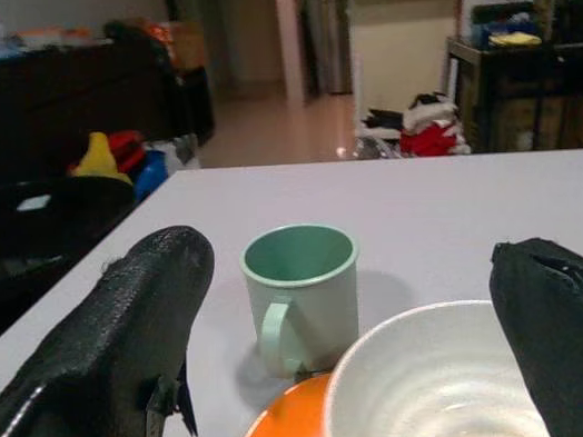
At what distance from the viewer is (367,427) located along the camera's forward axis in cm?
22.5

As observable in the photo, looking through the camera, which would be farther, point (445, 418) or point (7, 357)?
point (7, 357)

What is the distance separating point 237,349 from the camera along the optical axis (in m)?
0.36

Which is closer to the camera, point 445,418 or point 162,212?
point 445,418

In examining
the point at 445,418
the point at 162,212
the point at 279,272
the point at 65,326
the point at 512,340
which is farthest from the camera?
the point at 162,212

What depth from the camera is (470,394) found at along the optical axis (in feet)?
0.80

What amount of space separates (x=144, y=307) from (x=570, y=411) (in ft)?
0.23

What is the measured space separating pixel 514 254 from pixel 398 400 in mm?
179

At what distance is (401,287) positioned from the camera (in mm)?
408

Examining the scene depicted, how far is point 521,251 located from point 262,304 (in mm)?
231

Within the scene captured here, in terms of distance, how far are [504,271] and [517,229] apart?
42.5cm

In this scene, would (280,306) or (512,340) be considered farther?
(280,306)

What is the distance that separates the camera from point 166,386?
75mm

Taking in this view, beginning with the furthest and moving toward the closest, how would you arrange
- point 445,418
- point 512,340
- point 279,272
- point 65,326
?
point 279,272
point 445,418
point 512,340
point 65,326

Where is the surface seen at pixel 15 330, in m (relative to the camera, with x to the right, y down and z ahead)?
(-0.247, 0.101, 0.417)

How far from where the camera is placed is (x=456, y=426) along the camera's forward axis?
0.24m

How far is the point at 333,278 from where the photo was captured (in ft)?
0.94

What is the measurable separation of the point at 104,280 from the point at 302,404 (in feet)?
0.75

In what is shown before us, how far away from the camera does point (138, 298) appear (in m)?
0.07

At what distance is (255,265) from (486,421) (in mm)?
178

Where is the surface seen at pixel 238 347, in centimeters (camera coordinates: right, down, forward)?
(-4.1, 10.2, 36.0)

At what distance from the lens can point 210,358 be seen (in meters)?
0.35

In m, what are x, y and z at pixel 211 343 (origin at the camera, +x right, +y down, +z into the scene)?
(-0.063, 0.100, 0.367)
